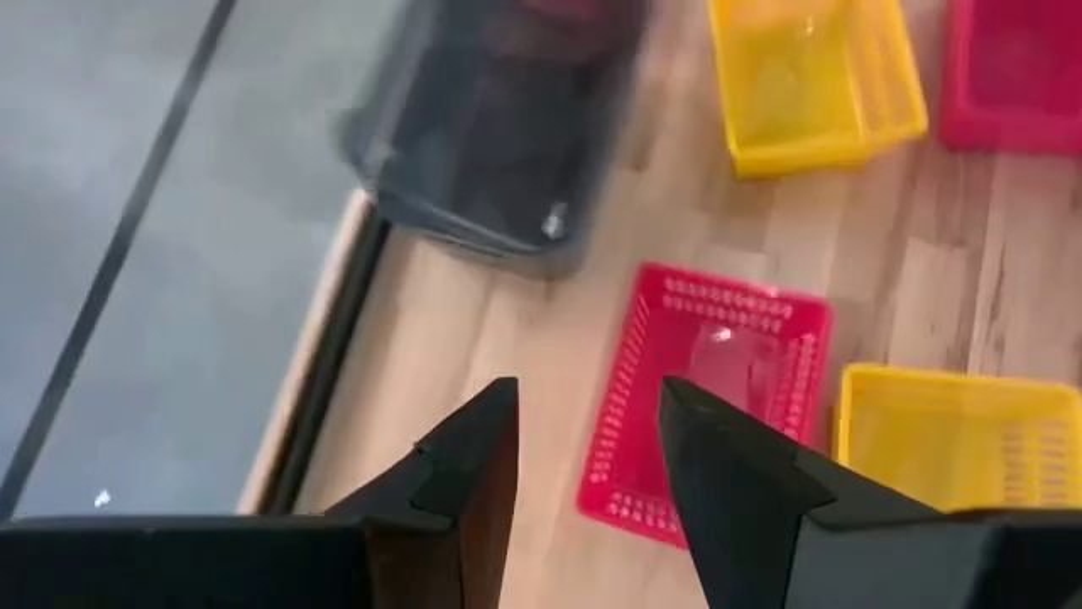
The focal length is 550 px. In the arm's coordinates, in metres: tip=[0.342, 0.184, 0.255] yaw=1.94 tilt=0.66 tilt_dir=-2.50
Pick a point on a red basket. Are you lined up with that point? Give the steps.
Red basket: pixel (734, 335)
Going straight down, the gripper lands at: (643, 447)
Error right in the image ≈ 0.064 m
Error up in the image ≈ 0.072 m
Image right, in the arm's axes = (cos(yaw), sin(yaw)) = (cos(1.94), sin(1.94)) = (-0.361, 0.933)
Image up, in the arm's axes = (-sin(yaw), cos(yaw)) = (-0.933, -0.361)
Move = error right · image right + error up · image up = 0.064 · (-0.361, 0.933) + 0.072 · (-0.933, -0.361) = (-0.090, 0.034) m
Target = tip + move = (0.342, 0.184) + (-0.090, 0.034) = (0.252, 0.218) m
Distance to move = √((-0.090)² + 0.034²) = 0.096 m
Lined up (within 0.02 m)? 0.096 ≥ 0.02, so no
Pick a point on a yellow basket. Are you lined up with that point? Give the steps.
Yellow basket: pixel (817, 70)
Going straight down, the gripper lands at: (643, 447)
Error right in the image ≈ 0.141 m
Error up in the image ≈ 0.267 m
Image right, in the arm's axes = (cos(yaw), sin(yaw)) = (cos(1.94), sin(1.94)) = (-0.361, 0.933)
Image up, in the arm's axes = (-sin(yaw), cos(yaw)) = (-0.933, -0.361)
Move = error right · image right + error up · image up = 0.141 · (-0.361, 0.933) + 0.267 · (-0.933, -0.361) = (-0.300, 0.035) m
Target = tip + move = (0.342, 0.184) + (-0.300, 0.035) = (0.042, 0.219) m
Distance to move = √((-0.300)² + 0.035²) = 0.302 m
Lined up (within 0.02 m)? 0.302 ≥ 0.02, so no
